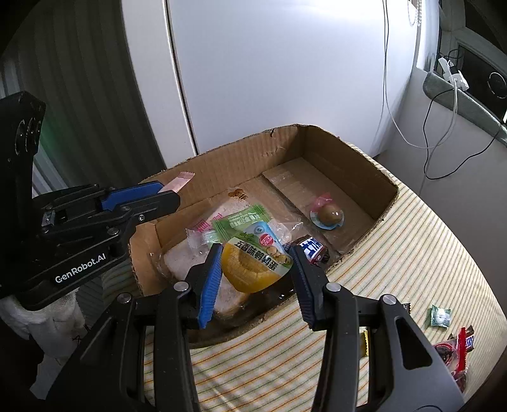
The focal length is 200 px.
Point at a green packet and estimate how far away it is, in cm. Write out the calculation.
Position in the image: (236, 222)
Opposite edges: (216, 232), (265, 209)
Span in the image = sqrt((265 - 216)**2 + (232 - 209)**2) = 54 px
Actual span ~ 4.7 cm
Distance = focal length * actual span / span in the image = 200 * 4.7 / 54 = 17.4 cm
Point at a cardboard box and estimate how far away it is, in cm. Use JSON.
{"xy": [296, 162], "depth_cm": 28.8}
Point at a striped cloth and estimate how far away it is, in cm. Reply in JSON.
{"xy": [411, 258], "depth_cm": 17.7}
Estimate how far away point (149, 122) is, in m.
0.160
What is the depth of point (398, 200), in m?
0.238
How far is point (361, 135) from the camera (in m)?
0.402
